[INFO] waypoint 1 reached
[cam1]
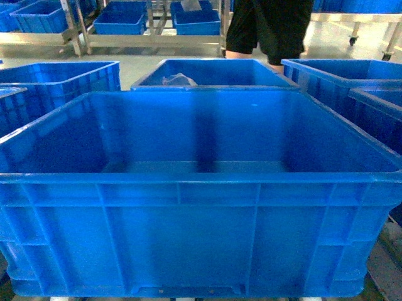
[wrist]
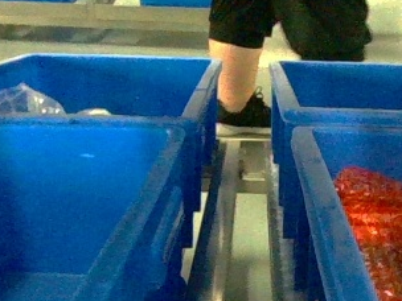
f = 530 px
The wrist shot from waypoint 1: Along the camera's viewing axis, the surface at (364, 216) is 0.43 metres out.
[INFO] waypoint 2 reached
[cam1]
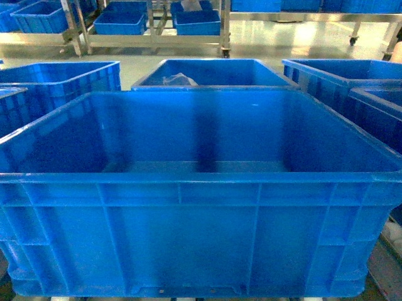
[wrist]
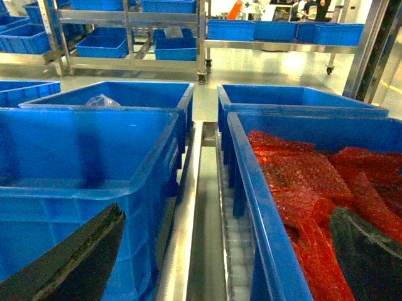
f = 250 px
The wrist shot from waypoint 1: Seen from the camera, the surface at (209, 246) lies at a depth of 0.53 metres.
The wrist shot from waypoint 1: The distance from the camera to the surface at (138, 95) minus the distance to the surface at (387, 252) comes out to 0.56 metres.
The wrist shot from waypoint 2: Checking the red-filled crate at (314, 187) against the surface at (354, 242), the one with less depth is the surface at (354, 242).
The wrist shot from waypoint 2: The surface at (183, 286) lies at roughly 0.30 metres from the camera.
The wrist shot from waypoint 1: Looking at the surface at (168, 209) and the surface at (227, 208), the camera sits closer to the surface at (168, 209).
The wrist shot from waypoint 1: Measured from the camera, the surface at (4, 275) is 0.54 metres away.
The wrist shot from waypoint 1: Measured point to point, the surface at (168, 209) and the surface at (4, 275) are 0.27 metres apart.
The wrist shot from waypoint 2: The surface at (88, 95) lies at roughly 0.80 metres from the camera.
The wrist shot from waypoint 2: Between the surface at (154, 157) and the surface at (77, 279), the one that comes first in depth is the surface at (77, 279).
